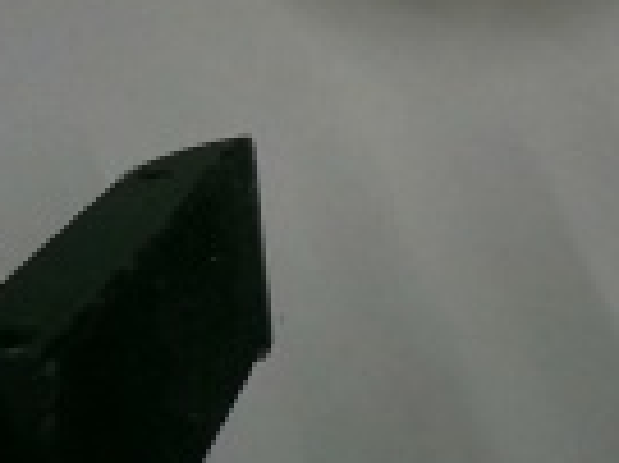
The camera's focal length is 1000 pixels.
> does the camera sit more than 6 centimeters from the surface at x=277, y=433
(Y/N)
Y
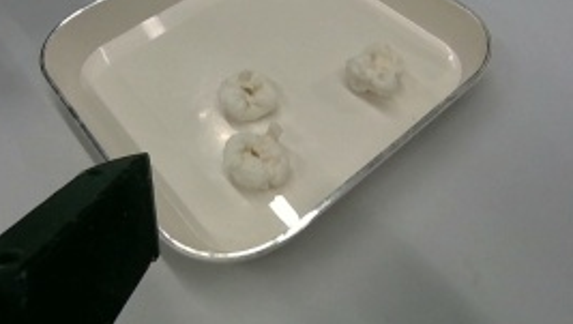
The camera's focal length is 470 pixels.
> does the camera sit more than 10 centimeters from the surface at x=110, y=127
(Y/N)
Y
